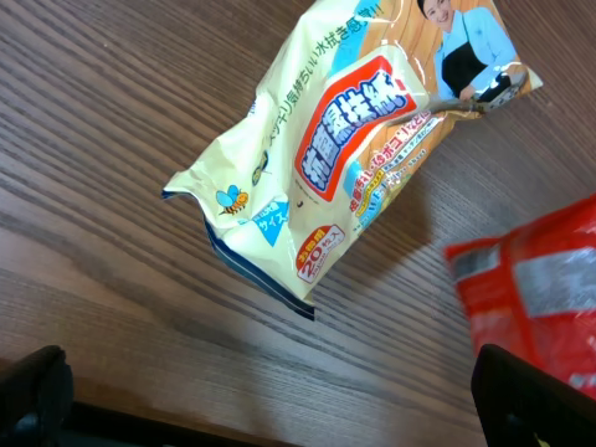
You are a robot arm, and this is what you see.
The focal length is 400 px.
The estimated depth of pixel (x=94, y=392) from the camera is 281 millimetres.
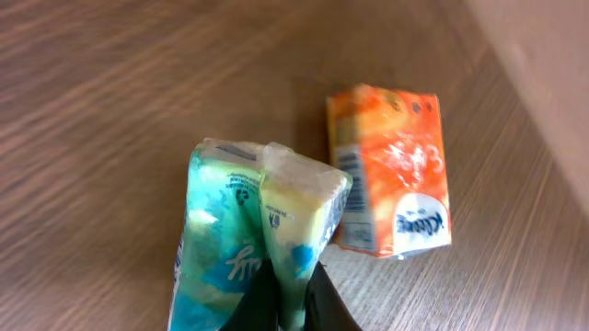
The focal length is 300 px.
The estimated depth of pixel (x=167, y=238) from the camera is 107 millimetres.
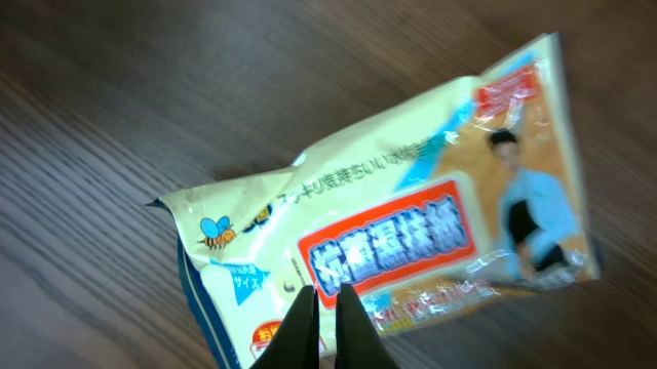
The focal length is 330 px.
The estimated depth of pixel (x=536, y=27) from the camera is 172 millimetres.
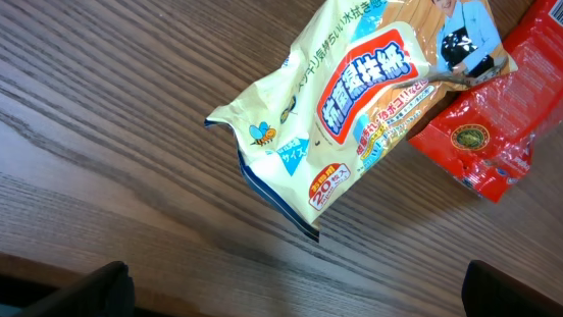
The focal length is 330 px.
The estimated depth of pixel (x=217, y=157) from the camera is 255 millimetres.
